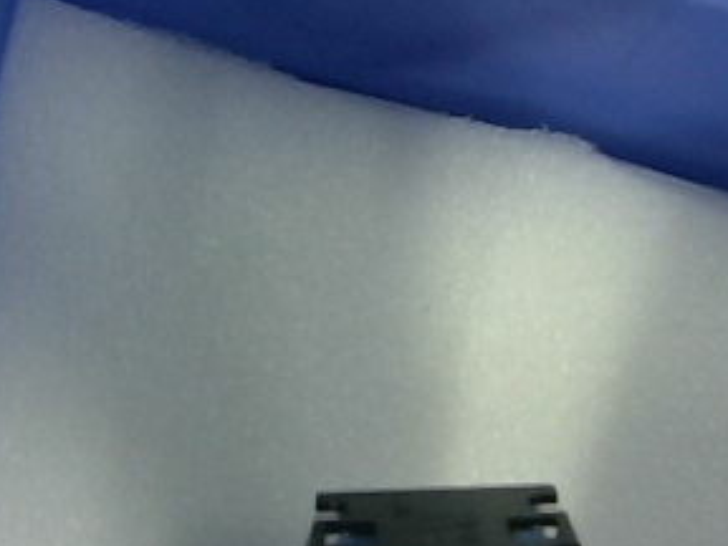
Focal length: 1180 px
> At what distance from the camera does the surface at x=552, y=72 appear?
Approximately 166 millimetres.
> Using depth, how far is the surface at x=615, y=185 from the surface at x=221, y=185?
Approximately 60 millimetres.
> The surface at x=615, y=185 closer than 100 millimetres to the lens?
Nope.
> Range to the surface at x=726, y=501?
Approximately 189 millimetres.
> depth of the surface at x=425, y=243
Approximately 180 millimetres.
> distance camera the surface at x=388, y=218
Approximately 179 millimetres.
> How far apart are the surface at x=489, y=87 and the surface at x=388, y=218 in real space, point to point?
Approximately 25 millimetres.
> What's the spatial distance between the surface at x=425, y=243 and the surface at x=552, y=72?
Approximately 33 millimetres.
